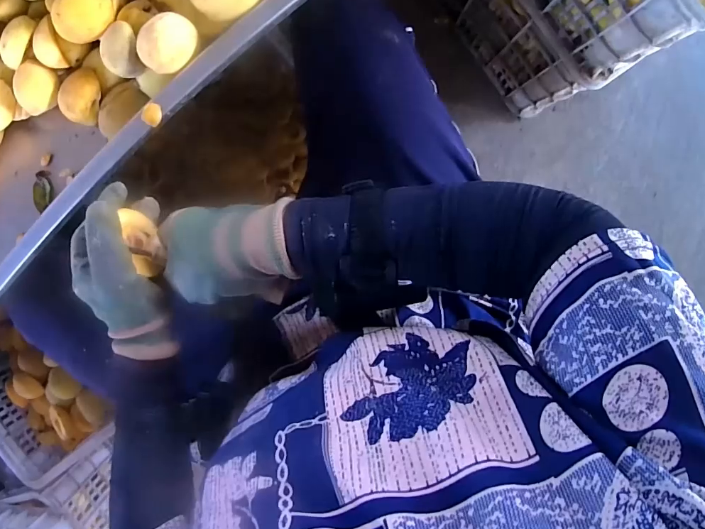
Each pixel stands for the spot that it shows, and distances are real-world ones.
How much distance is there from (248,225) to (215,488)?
17.5cm

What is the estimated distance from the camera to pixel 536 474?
16.1cm

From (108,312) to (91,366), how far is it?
0.498ft

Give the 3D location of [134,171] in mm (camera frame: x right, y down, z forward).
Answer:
(-374, -164, 676)

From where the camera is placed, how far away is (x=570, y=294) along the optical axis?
0.205 metres

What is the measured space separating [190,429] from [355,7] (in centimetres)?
42.2

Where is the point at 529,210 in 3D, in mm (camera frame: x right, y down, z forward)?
(102, -28, 232)

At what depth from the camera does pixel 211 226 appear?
0.294 meters

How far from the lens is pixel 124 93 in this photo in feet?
1.177

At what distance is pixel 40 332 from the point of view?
39.3 centimetres

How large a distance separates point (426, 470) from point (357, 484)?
3.4 cm

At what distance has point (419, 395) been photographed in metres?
0.220

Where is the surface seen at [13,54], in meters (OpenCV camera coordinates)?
(-0.329, -0.218, 0.303)

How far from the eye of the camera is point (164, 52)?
0.315 metres

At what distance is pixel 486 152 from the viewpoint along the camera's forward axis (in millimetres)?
807

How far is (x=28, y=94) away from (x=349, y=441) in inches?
17.15

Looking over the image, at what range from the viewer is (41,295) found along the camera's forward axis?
38.5cm
